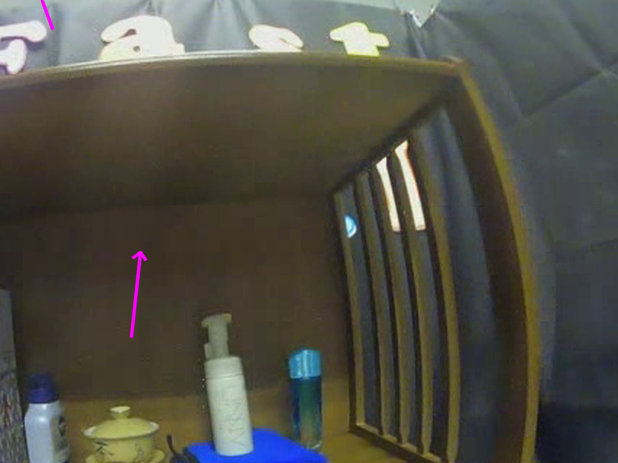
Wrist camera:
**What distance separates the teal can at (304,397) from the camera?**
Estimated at 48.9 cm.

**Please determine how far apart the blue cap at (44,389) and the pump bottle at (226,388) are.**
Around 19.4 cm.

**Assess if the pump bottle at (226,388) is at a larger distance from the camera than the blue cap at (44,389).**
yes

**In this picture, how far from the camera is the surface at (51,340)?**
Its depth is about 51.0 cm.

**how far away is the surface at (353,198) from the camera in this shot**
Maybe 59.8 cm.

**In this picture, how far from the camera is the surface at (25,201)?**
The surface at (25,201) sits about 47.2 cm away.

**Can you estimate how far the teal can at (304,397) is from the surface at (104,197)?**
My estimate is 35.0 cm.

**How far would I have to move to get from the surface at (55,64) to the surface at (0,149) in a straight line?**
Close to 99.7 cm.

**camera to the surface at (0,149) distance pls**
Close to 33.5 cm.

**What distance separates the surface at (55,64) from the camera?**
111.7 cm or so.

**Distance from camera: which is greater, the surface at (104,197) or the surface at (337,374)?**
It would be the surface at (337,374).

